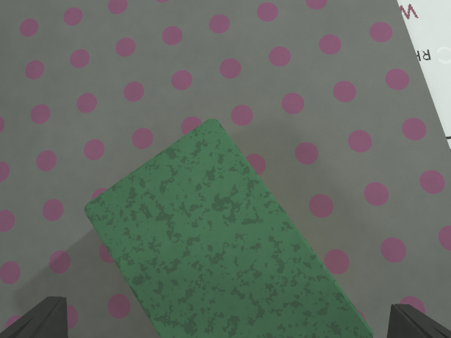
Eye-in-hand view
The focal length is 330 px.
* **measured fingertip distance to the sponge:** 2.5cm
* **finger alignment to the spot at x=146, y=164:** left 2.7cm, up 4.1cm
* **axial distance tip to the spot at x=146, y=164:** 3.3cm
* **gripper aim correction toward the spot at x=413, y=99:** right 9.1cm, up 6.5cm
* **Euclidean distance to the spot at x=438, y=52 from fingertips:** 15.8cm
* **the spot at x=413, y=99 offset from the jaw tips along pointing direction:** 7.0cm
